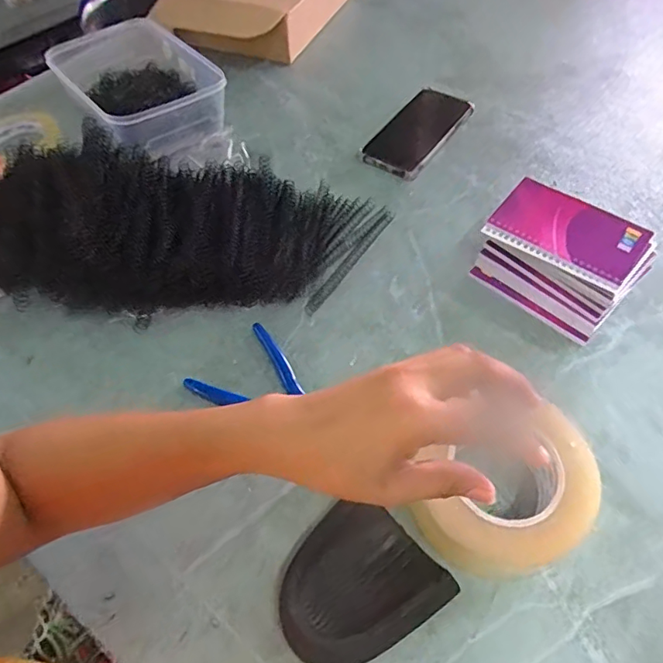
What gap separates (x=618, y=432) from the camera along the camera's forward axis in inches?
17.33

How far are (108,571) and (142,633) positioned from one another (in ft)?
0.17

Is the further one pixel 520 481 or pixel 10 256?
pixel 10 256

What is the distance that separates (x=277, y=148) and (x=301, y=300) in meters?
0.26

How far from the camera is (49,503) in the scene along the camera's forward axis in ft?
1.03

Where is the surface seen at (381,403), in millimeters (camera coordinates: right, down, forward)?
(24, 34, 244)

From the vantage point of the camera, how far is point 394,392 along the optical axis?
245 mm

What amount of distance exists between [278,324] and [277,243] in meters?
0.10

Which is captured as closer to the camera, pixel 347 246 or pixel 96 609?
pixel 96 609

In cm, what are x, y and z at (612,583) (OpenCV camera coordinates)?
(20.2, 18.1, 37.2)

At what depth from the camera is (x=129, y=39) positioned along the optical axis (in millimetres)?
846

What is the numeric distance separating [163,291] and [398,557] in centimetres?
34.0

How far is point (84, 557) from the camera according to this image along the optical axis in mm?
399

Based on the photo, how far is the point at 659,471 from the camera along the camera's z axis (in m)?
0.42

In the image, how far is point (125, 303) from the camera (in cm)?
52.8

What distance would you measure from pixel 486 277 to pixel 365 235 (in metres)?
0.14

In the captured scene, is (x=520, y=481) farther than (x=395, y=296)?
No

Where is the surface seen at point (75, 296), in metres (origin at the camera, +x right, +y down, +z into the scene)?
(-0.266, -0.037, 0.537)

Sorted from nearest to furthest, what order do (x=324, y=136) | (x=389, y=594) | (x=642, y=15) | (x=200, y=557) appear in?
(x=389, y=594) → (x=200, y=557) → (x=324, y=136) → (x=642, y=15)

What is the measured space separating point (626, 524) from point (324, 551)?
0.758 feet

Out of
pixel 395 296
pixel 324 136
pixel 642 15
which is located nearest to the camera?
pixel 395 296

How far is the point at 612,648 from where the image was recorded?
35.0 cm

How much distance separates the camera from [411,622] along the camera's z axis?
0.35 metres
